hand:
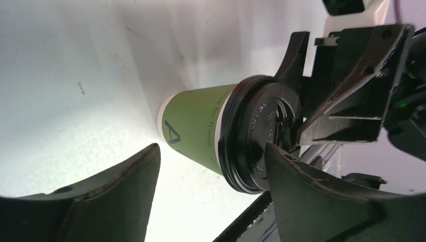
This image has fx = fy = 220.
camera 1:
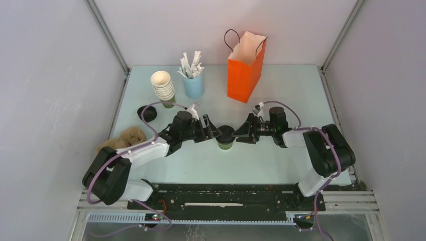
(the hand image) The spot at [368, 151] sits 68.2 cm from the camera.
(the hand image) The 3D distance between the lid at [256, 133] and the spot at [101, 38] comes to 14.6 cm.
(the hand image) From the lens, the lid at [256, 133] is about 13.9 cm away.
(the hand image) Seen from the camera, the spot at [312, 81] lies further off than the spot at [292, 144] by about 7.1 cm.
